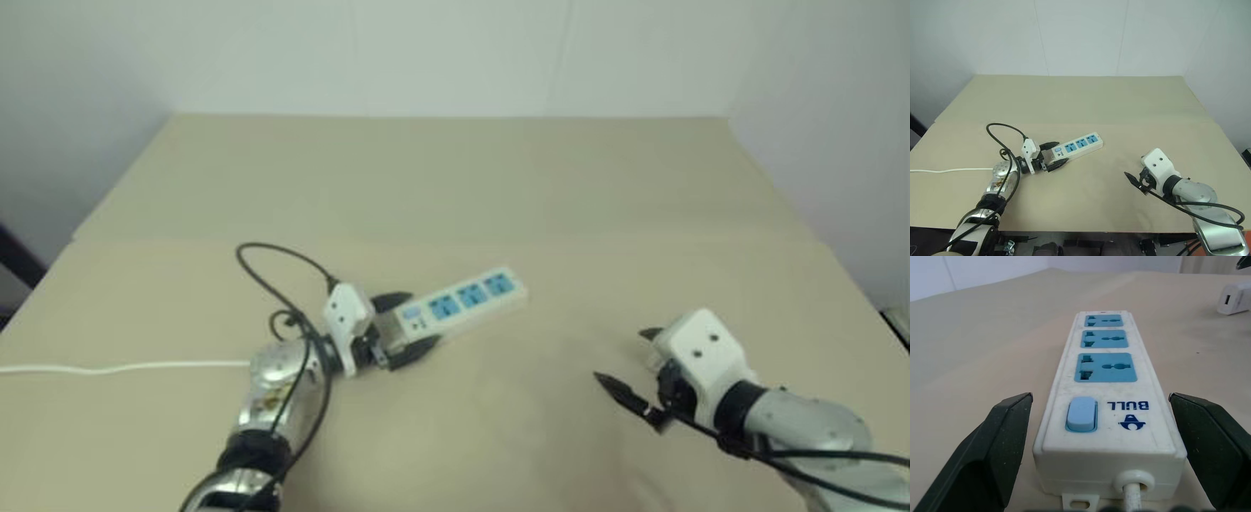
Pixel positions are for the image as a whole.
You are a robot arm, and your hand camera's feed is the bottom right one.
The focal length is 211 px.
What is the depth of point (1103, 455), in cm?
7.4
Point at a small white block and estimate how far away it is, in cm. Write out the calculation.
Pixel: (1234, 298)
Edges: (1234, 283), (1234, 313)
Size in the image = 313 − 283 = 30 px
Actual size ≈ 3.6 cm
Depth = focal length × actual size ÷ size in the image = 211 × 3.6 ÷ 30 = 25.3 cm
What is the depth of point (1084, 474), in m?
0.08
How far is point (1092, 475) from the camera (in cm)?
8.0
